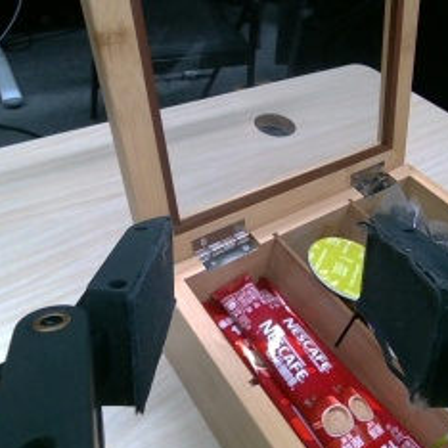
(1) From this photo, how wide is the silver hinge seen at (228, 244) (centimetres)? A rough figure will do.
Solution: 2 centimetres.
